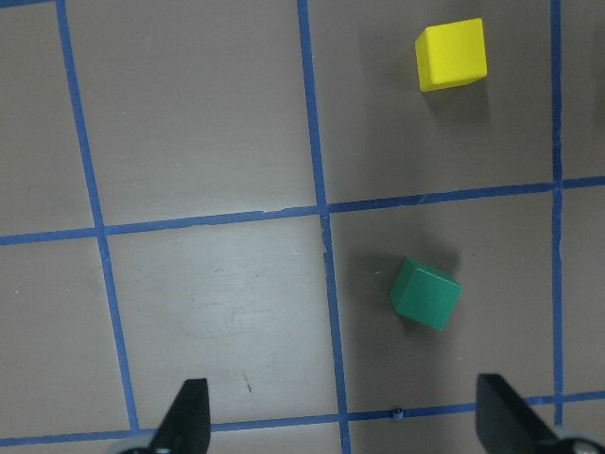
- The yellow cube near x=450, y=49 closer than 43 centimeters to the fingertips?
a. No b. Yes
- b
